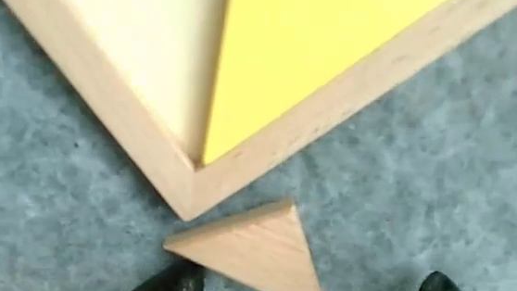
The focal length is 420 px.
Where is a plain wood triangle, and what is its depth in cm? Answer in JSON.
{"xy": [250, 249], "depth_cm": 10.3}
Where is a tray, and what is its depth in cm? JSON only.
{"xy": [110, 92], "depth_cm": 9.0}
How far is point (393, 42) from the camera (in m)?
0.09
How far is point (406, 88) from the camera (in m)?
0.10
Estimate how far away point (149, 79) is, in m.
0.10
